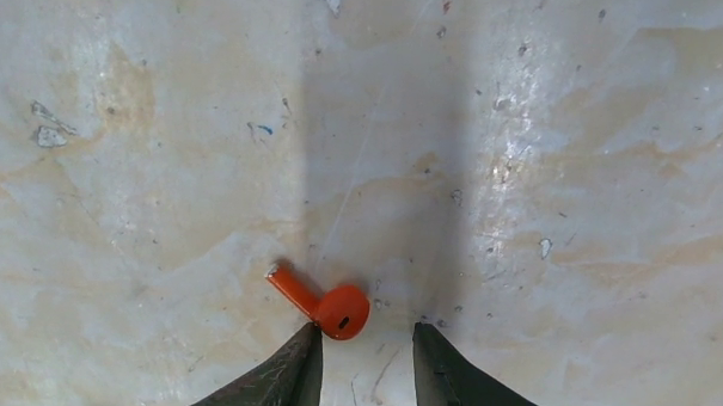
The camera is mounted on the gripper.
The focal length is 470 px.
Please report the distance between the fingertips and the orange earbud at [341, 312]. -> About 0.5in.
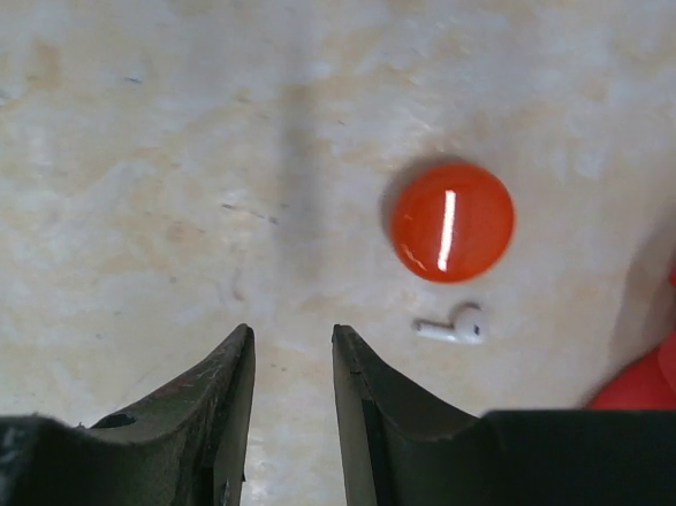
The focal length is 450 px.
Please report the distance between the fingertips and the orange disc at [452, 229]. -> About 2.9in.
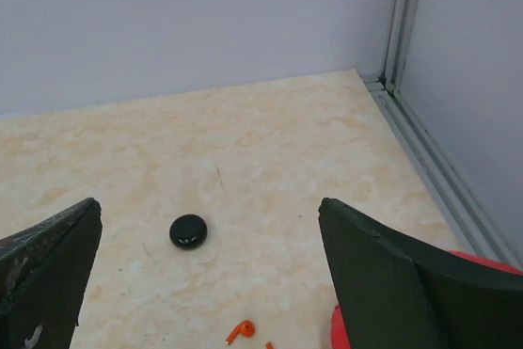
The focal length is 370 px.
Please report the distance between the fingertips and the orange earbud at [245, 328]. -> About 10.8in.
